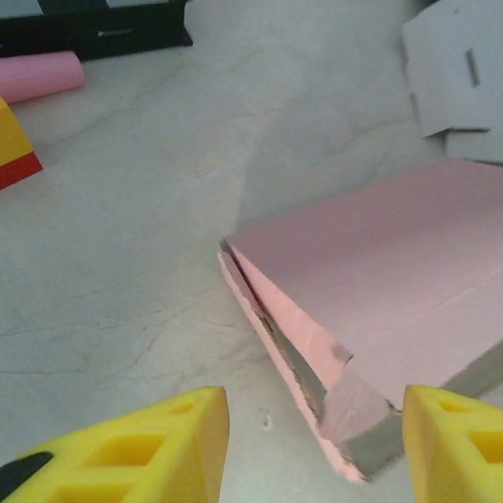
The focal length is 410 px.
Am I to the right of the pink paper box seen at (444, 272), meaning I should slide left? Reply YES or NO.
NO.

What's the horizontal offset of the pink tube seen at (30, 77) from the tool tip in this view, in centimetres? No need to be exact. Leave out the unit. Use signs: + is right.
-18

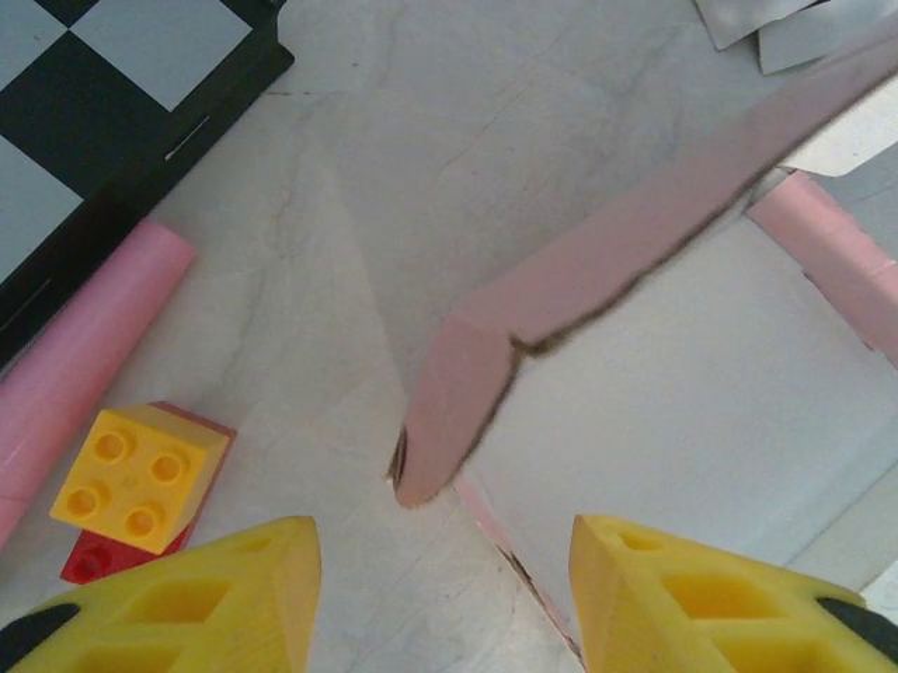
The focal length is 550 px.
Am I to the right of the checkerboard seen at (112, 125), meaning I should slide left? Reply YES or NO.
YES.

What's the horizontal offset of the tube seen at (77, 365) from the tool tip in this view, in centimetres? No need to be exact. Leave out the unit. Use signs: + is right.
-12

